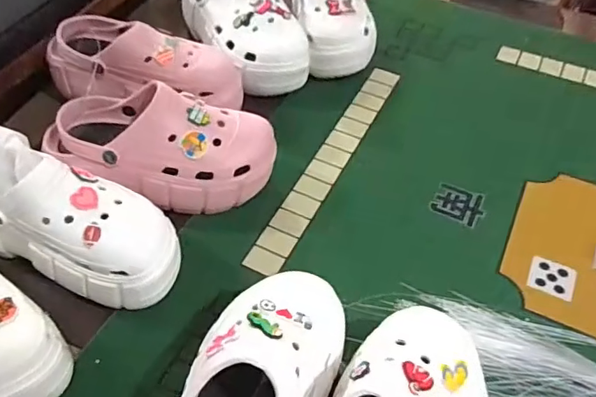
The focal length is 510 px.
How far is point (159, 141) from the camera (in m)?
0.51
